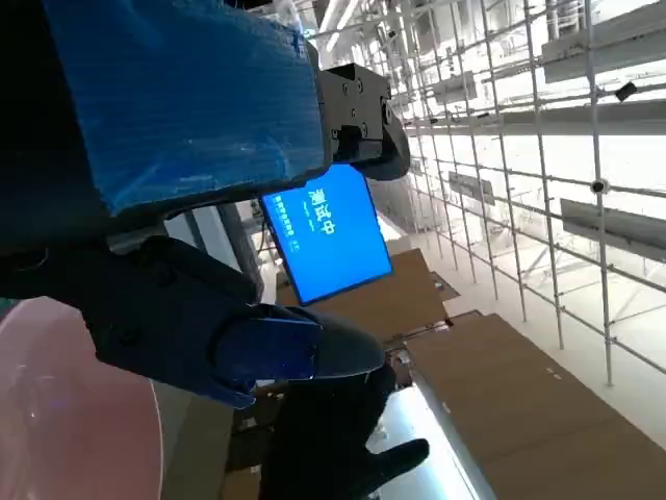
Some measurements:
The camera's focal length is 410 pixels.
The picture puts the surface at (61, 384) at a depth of 0.29 metres.
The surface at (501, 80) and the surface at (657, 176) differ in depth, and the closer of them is the surface at (657, 176).
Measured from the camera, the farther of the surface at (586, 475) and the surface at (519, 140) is the surface at (519, 140).
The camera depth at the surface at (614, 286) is 3.10 metres.
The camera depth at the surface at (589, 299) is 3.27 metres.
